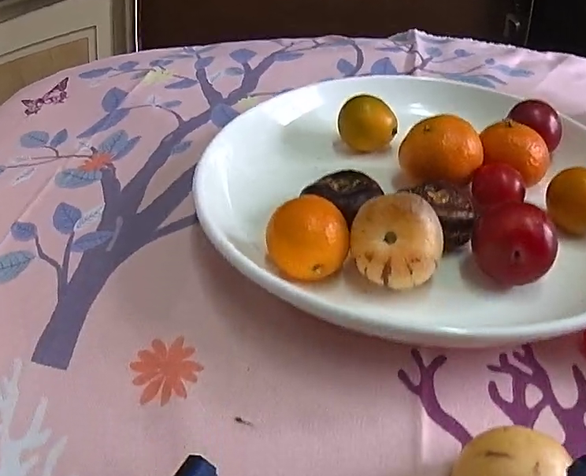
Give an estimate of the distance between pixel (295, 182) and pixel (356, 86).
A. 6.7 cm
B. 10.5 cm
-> B
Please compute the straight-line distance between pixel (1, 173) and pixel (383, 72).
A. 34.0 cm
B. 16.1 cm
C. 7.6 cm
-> A
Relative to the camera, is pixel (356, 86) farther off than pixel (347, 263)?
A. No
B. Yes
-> B
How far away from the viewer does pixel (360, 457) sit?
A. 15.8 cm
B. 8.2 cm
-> A
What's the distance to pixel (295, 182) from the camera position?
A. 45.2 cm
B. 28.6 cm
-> B
